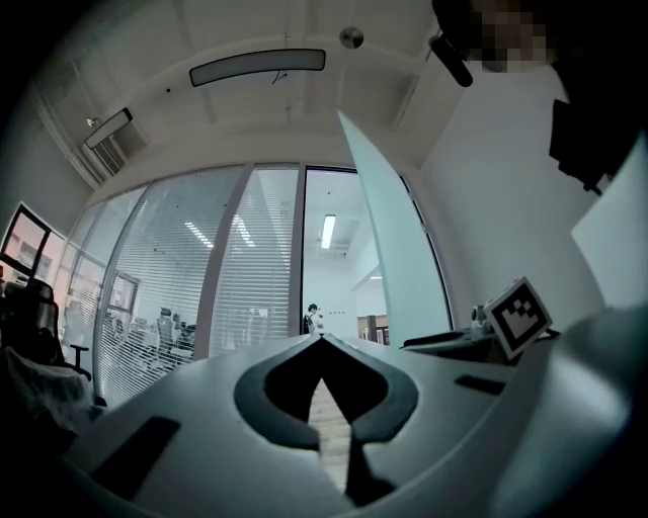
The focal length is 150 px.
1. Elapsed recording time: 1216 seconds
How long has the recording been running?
The recording has been running for 1216 seconds.
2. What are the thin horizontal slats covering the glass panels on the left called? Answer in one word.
Blinds
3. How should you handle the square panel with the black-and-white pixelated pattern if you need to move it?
Grip it gently by its edges, so that the printed pattern isn't covered or scratched.
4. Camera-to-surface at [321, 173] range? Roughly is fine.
It's about 116 cm away.
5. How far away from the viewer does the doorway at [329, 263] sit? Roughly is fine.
408 cm or so.
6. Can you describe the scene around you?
You are in an office-like room with white walls, a high pale ceiling and hanging light fixtures. A glass partition separates it from another bright room, where someone can be seen in the distance. Your dark gripper jaws are in the foreground, and a patterned marker panel sits to the right.
